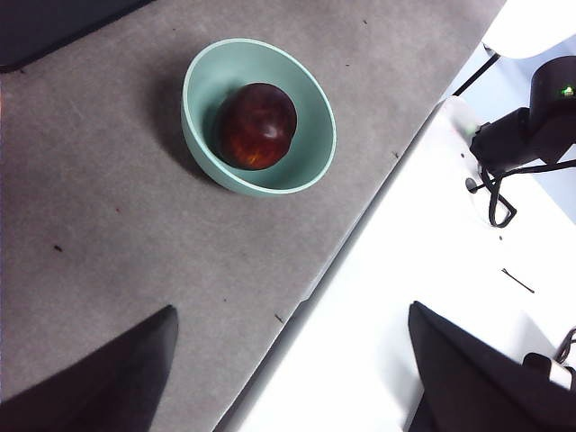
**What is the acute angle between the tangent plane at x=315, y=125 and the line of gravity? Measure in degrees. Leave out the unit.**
21

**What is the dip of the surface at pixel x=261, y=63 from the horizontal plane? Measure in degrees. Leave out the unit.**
77

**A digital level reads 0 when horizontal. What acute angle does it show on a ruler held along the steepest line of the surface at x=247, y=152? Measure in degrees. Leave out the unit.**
72

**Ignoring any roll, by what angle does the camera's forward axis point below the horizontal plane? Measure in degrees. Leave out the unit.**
57

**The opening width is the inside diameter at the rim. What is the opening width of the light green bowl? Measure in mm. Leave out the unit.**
114

